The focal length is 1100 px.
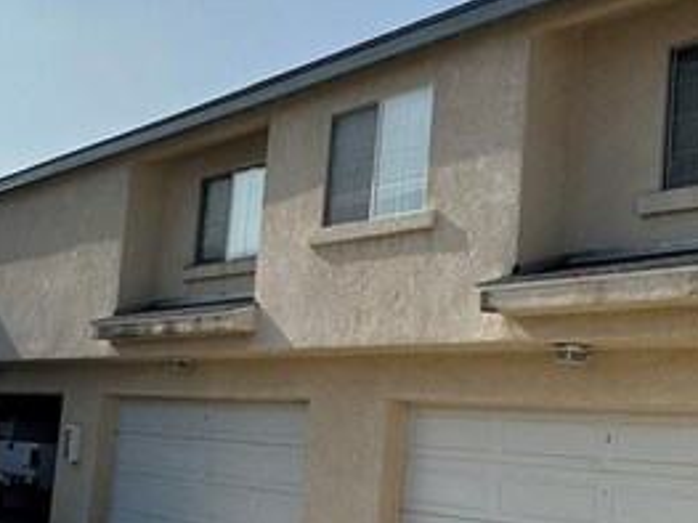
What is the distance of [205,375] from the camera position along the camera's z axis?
1422cm

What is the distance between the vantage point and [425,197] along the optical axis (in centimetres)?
1101

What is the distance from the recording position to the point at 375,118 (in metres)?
12.0

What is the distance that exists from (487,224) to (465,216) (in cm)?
28

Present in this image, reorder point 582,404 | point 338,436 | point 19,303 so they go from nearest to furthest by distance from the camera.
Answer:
point 582,404 < point 338,436 < point 19,303

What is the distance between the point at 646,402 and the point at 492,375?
1.67m

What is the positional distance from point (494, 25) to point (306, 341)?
3.76 m

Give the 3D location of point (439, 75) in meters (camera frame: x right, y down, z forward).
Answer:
(0.86, -1.82, 11.21)

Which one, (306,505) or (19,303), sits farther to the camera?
(19,303)

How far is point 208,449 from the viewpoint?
1427cm

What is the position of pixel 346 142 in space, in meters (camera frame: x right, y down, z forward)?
(-0.05, -1.30, 12.27)

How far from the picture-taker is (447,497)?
11.2m

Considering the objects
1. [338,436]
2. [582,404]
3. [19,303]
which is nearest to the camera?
[582,404]

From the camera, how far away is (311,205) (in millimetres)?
12325

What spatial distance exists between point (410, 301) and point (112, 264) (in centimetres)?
619

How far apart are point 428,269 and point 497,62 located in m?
2.03

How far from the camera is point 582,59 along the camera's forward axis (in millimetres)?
10821

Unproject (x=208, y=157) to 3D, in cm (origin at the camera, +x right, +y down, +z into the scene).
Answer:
(-197, -143, 1524)

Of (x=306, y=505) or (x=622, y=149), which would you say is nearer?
(x=622, y=149)

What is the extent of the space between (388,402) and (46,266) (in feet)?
25.1

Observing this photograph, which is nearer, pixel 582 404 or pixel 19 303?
pixel 582 404

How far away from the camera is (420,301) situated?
10.8m

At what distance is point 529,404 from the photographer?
1045 centimetres
